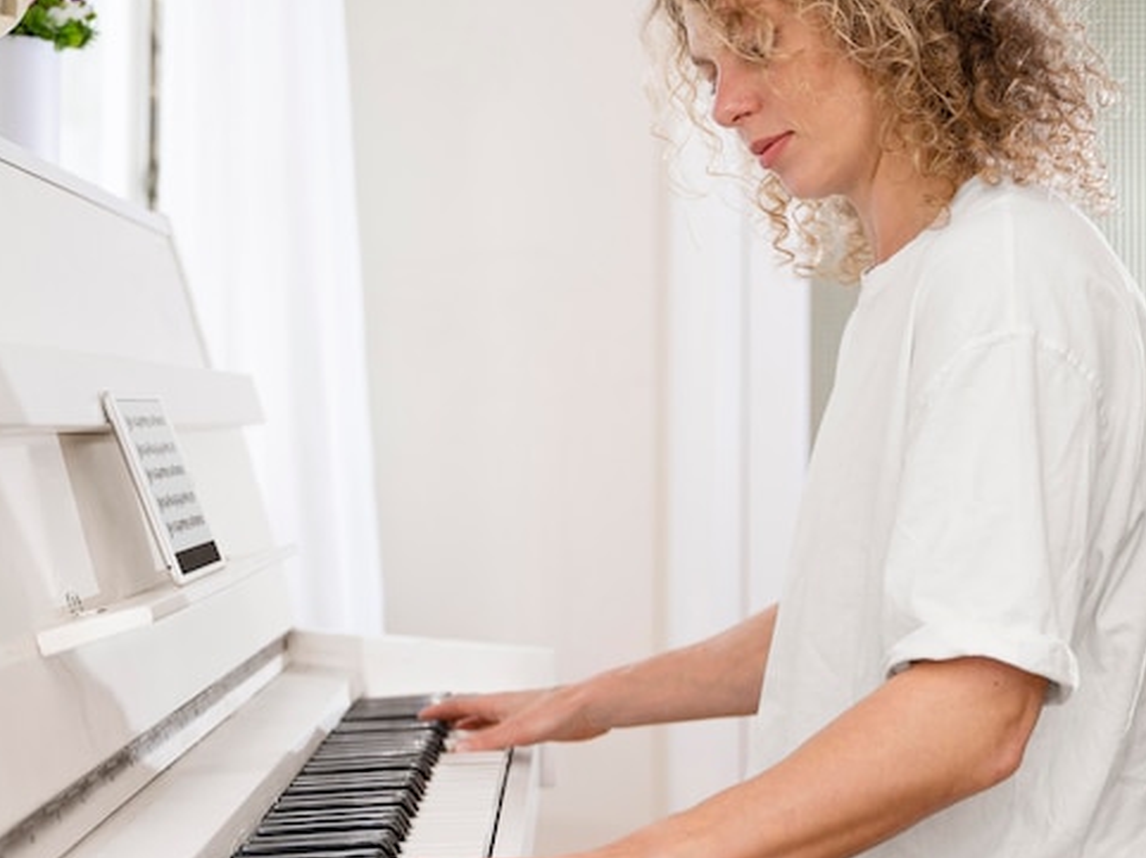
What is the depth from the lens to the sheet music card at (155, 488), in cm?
135.4
